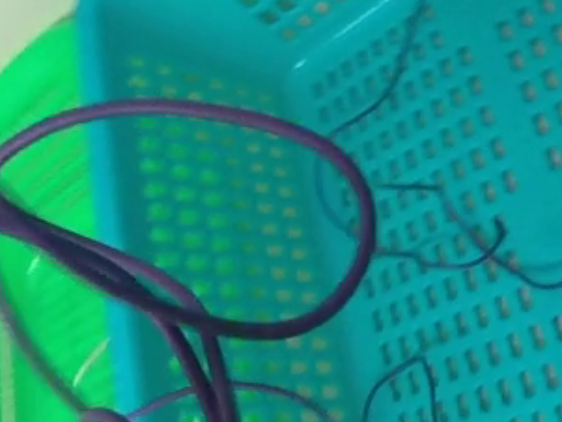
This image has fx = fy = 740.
Tell me if the spot at (x=404, y=112) is farther away than the spot at (x=133, y=394). (yes/no) Yes
Is the spot at (x=555, y=301) less than 0.6 m away from where the picture was taken? (yes/no) Yes
Work out how far the spot at (x=174, y=363) is from the camera's viewpoint. Give it in meters. 0.259 m
